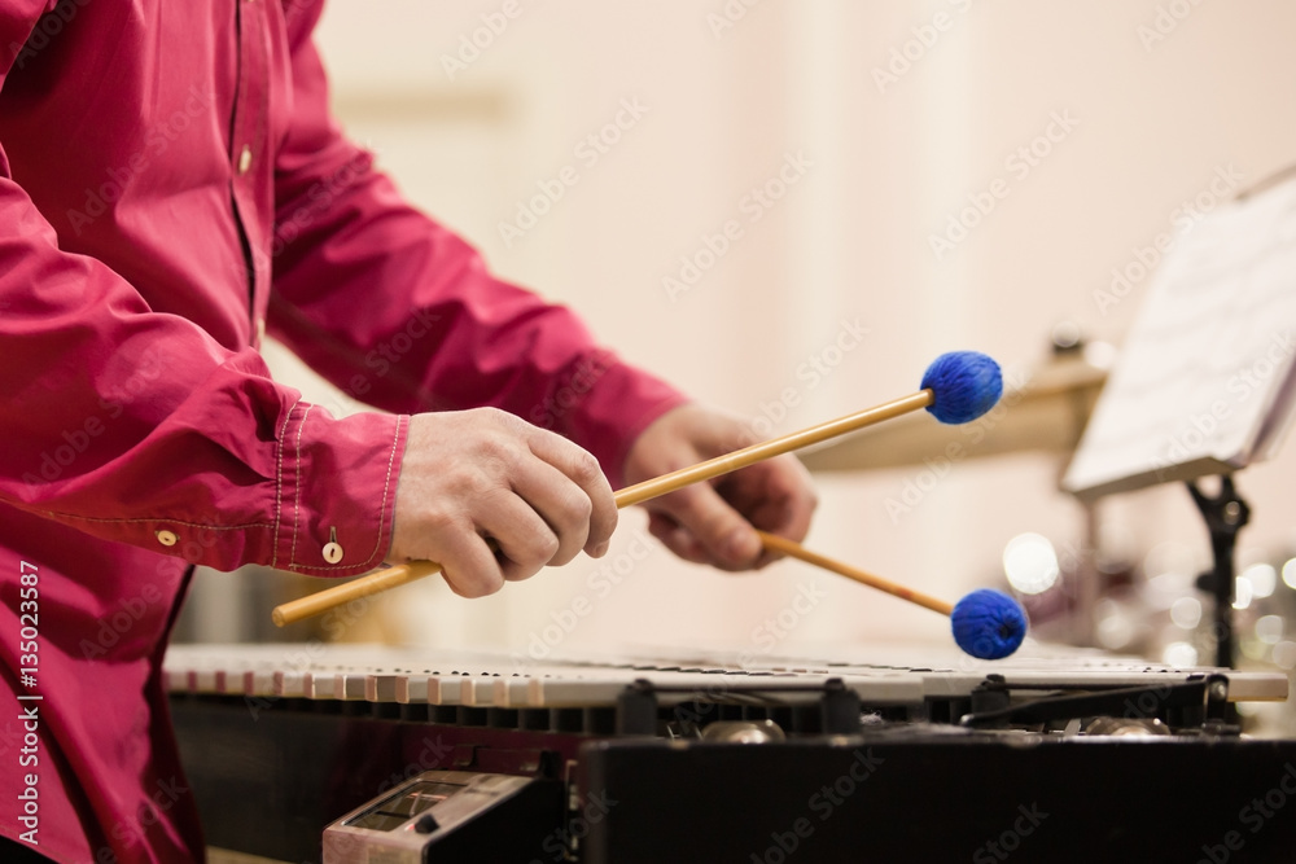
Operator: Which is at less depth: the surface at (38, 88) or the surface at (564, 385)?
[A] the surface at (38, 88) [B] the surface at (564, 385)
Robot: A
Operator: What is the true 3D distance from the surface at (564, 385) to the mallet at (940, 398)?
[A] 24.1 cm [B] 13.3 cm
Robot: A
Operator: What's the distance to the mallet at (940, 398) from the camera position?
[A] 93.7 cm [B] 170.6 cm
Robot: A
